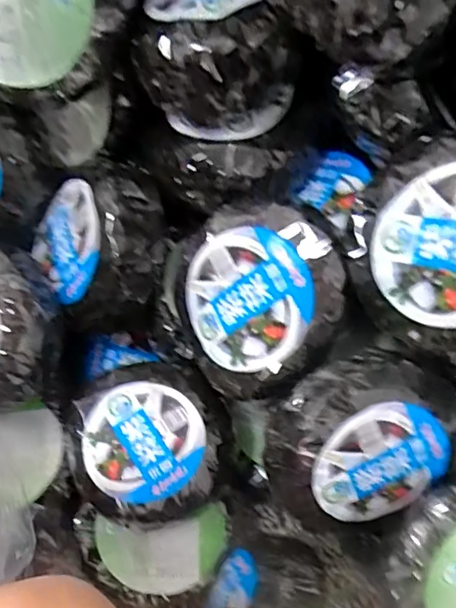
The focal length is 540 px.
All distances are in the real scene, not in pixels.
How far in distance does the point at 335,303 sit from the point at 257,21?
0.26 m

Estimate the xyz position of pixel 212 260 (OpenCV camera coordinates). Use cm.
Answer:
(-1.5, -3.4, 55.8)

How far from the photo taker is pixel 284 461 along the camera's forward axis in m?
0.49

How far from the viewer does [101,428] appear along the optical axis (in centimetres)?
57.5

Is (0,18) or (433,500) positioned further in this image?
(0,18)

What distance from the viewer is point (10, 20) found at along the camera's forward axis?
57.2cm

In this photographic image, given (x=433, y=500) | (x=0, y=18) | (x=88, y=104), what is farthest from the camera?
(x=88, y=104)

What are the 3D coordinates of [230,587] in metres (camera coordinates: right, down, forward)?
(0.003, 0.290, 0.502)

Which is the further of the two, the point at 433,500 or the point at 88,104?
the point at 88,104

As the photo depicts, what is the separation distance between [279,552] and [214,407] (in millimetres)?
177

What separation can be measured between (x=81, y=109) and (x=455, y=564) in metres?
0.60

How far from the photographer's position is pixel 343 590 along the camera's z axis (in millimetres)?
642

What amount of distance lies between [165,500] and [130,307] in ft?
0.71

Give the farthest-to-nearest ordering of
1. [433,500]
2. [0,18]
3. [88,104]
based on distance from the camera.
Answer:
1. [88,104]
2. [0,18]
3. [433,500]

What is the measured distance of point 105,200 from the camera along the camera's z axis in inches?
23.87

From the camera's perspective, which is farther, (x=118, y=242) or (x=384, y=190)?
(x=118, y=242)

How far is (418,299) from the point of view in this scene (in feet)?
1.64

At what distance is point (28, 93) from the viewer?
0.61 meters

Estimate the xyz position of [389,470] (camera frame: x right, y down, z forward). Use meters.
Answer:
(0.152, 0.158, 0.489)

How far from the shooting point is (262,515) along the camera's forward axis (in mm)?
685

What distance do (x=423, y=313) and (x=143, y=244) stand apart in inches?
11.48

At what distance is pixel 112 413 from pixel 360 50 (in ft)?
1.31

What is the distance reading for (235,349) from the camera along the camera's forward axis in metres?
0.54
